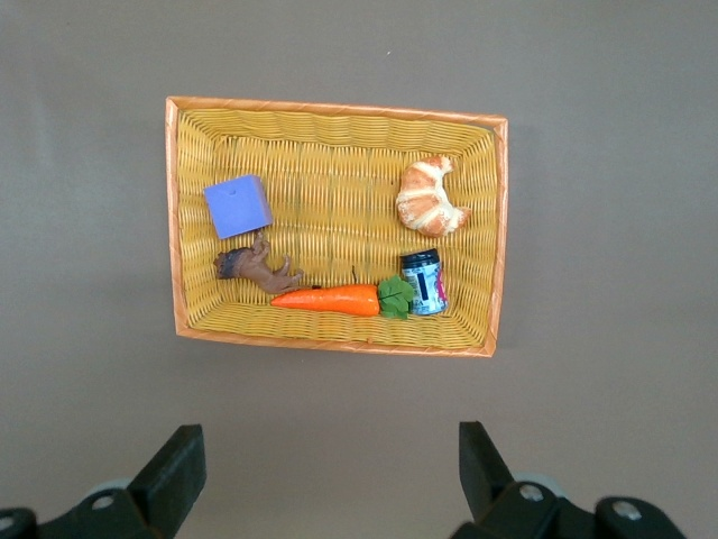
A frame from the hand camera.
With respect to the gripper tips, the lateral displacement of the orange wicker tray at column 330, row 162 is 26 mm to the left.
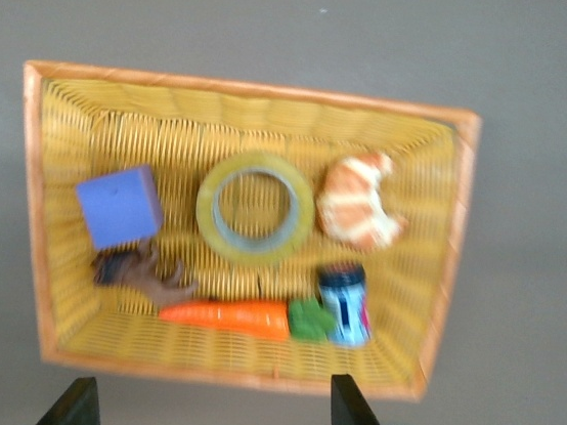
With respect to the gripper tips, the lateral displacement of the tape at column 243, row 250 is 14 mm to the right.
